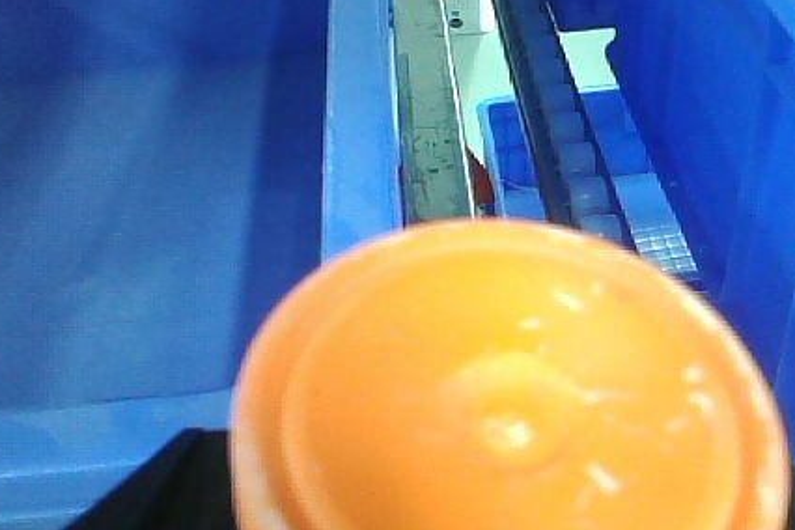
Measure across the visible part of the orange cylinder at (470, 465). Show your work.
Actual size ≈ 4.8 cm
Opposite edges: (232, 465), (788, 465)
Size in the image = 788 − 232 = 556 px
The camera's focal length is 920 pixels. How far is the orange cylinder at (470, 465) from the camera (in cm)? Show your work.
Depth = focal length × actual size / size in the image = 920 × 4.8 / 556 = 7.9 cm
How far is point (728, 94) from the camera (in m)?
0.402
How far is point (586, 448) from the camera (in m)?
0.078
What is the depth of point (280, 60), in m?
0.621
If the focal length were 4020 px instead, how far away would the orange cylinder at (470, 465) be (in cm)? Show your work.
Depth = focal length × actual size / size in the image = 4020 × 4.8 / 556 = 34.7 cm
